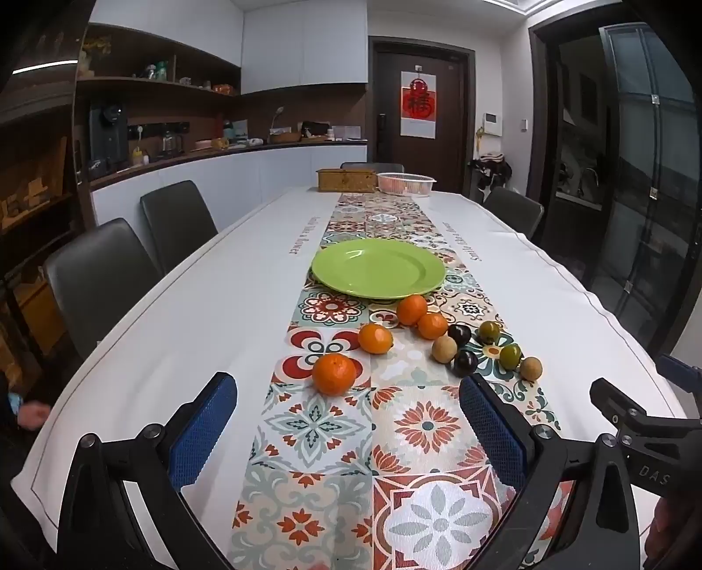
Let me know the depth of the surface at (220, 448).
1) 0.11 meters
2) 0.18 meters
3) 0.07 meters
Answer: 2
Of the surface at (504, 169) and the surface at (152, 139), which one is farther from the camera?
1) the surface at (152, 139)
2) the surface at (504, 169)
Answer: 2
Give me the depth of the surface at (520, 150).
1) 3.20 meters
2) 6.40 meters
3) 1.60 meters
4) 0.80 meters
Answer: 3
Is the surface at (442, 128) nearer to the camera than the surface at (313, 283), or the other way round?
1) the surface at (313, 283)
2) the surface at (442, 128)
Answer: 1
